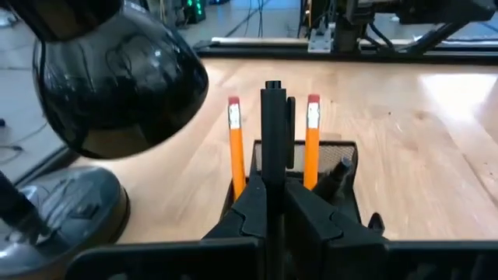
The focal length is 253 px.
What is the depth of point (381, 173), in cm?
28.7
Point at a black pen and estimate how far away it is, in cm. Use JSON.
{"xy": [272, 132], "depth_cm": 10.3}
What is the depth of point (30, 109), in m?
2.324
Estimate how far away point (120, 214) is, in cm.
24.7
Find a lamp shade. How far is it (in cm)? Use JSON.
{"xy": [117, 74], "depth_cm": 16.2}
